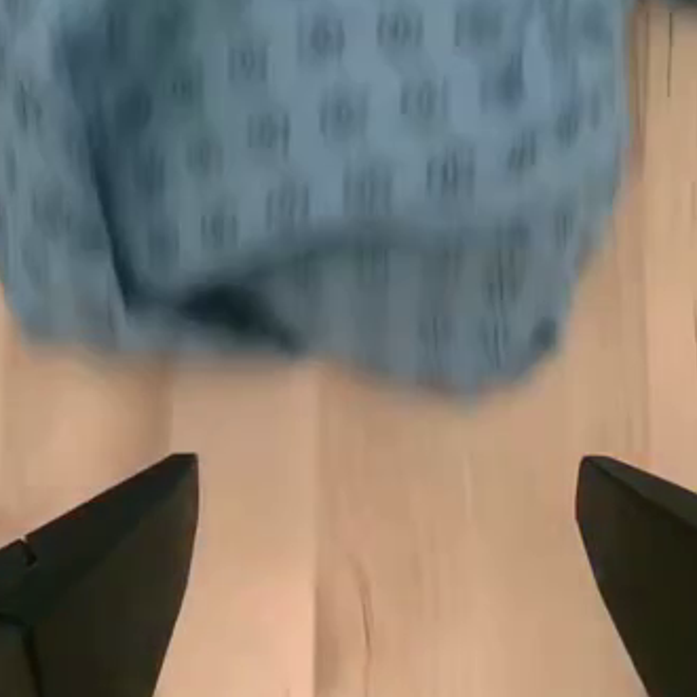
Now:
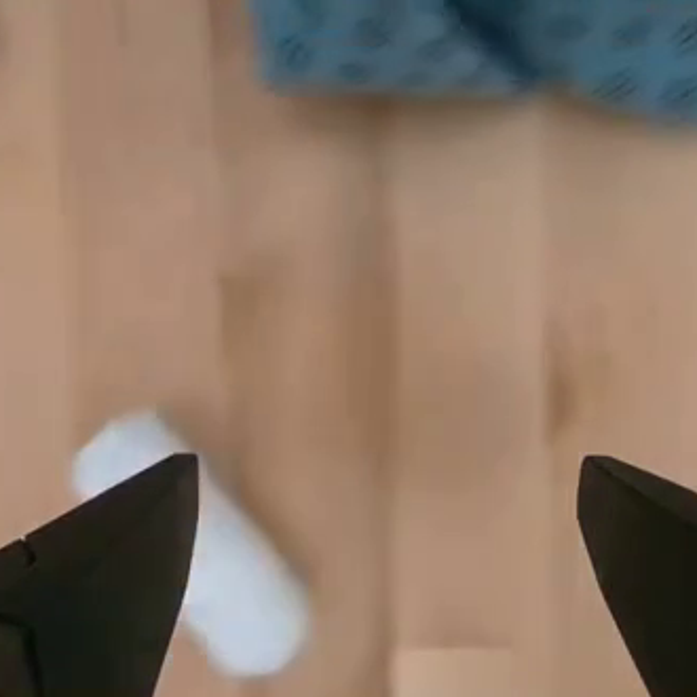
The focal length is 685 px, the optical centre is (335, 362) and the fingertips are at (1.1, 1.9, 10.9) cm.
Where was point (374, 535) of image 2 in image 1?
out of view
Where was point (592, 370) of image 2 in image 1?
[360, 636]
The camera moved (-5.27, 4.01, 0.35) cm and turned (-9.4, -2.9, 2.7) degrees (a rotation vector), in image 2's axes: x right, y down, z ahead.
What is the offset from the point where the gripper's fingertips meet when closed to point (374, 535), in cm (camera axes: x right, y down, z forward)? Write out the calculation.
Match in image 1: out of view, so can't triangulate
Estimated depth ~ 19.8 cm
Right of the camera = (x - centre x) * depth / focal length = (374 - 335) * 19.8 / 685 = 1.1 cm
Down from the camera = (y - centre y) * depth / focal length = (535 - 362) * 19.8 / 685 = 5.0 cm
Offset = (right, down, depth) - fingertips = (1.1, 5.0, 19.8) - (1.1, 1.9, 10.9) = (0.0, 3.1, 8.9) cm
Between the fingers? no
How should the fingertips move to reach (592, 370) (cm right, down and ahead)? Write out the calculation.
Match in image 1: (360, 636)
Lens distortion: small
With the camera's turn undone = (360, 636) rotated by (9.4, 2.9, -2.7) degrees = (403, 511)
Shift in x = 403 - 592 = -189 px
Pixels from centre = 403 - 335 = 68 px
Depth = (focal length * move right - pixels from centre * move ahead) / shift = (685 * (-5.27) - 68 * 0.35) / (-189) = (-3609.95 - 23.8) / (-189) = -3633.75 / (-189) = 19.2 cm
Right of the camera = (x - centre x) * depth / focal length = (592 - 335) * 19.2 / 685 = 7.2 cm
Down from the camera = (y - centre y) * depth / focal length = (370 - 362) * 19.2 / 685 = 0.2 cm
Offset = (right, down, depth) - fingertips = (7.2, 0.2, 19.2) - (1.1, 1.9, 10.9) = (6.1, -1.7, 8.3) cm
Between the fingers? no
